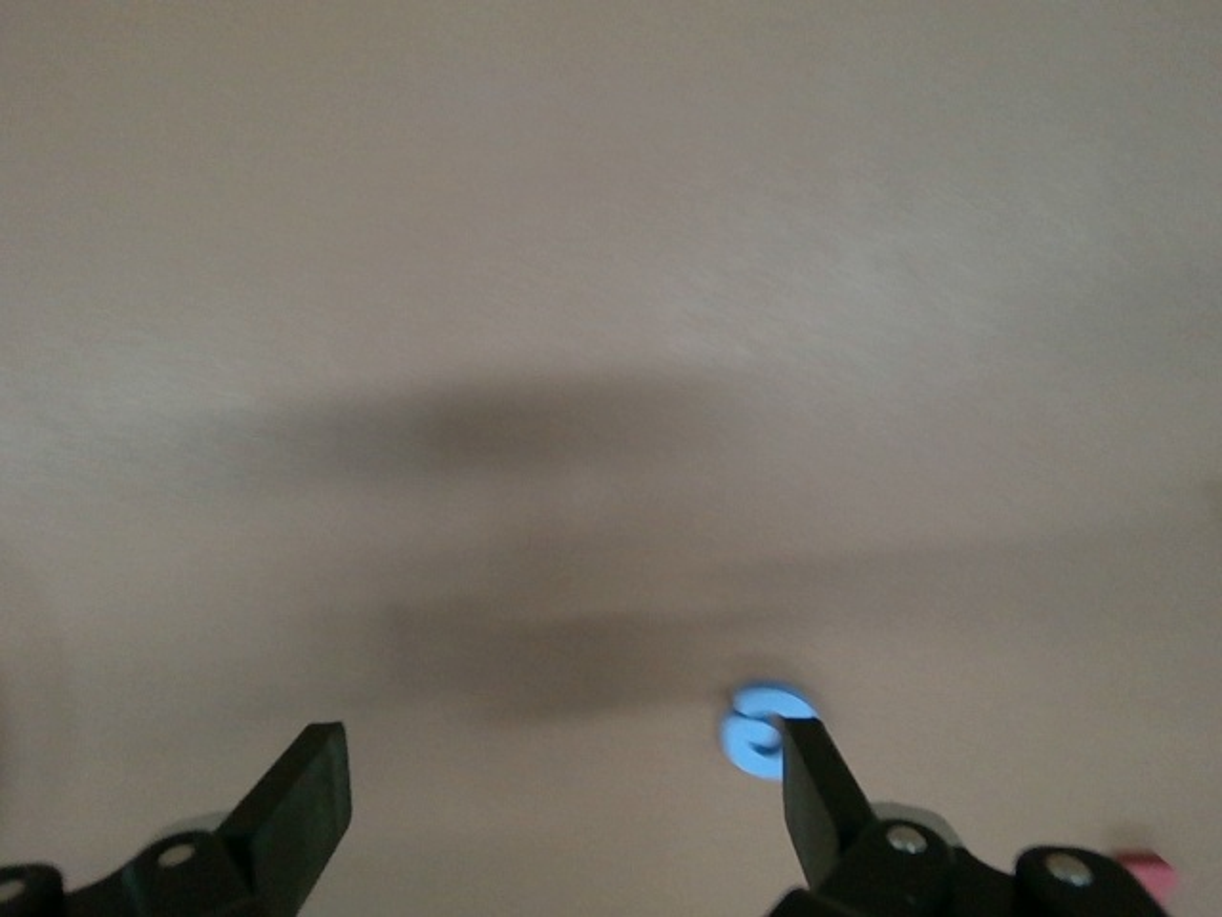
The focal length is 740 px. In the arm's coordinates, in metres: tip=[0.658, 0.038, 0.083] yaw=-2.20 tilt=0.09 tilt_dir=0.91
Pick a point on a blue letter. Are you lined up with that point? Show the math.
Blue letter: pixel (766, 734)
Where the gripper would land: (605, 606)
Gap right in the picture ≈ 0.054 m
Gap up in the picture ≈ -0.042 m
Picture right, in the arm's axes = (cos(yaw), sin(yaw)) = (cos(-2.20), sin(-2.20)) = (-0.589, -0.808)
Picture up, in the arm's axes = (-sin(yaw), cos(yaw)) = (0.808, -0.589)
Move = gap right × picture right + gap up × picture up = 0.054 × (-0.589, -0.808) + (-0.042) × (0.808, -0.589) = (-0.066, -0.019) m
New position = tip + move = (0.658, 0.038) + (-0.066, -0.019) = (0.592, 0.019) m
Length of the move = √((-0.066)² + (-0.019)²) = 0.069 m
Lined up (within 0.02 m)? 0.069 ≥ 0.02, so no
